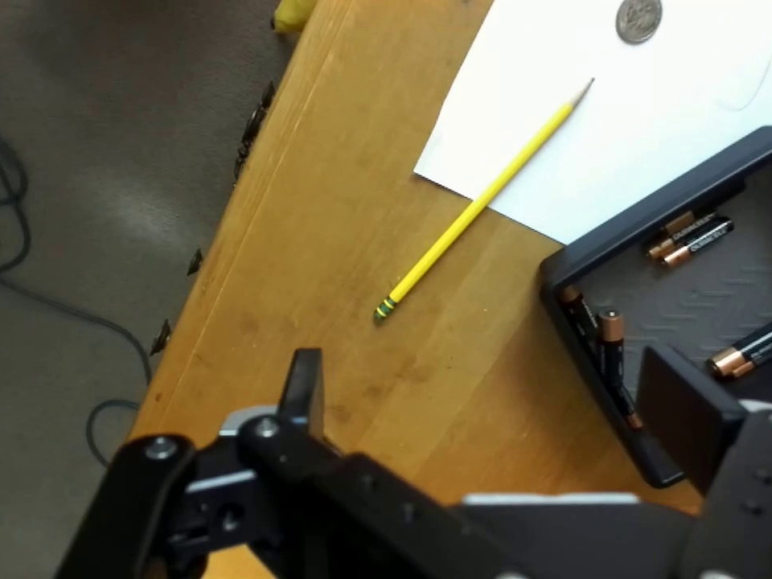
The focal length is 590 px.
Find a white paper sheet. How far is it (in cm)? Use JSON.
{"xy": [747, 63], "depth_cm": 31.2}
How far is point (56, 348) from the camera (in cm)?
120.9
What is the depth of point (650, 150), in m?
0.328
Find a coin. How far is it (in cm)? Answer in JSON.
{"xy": [630, 29], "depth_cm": 30.0}
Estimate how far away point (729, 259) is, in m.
0.355
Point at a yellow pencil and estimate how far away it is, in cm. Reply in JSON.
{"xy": [479, 203], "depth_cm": 32.7}
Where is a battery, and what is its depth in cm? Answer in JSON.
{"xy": [719, 227], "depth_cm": 33.9}
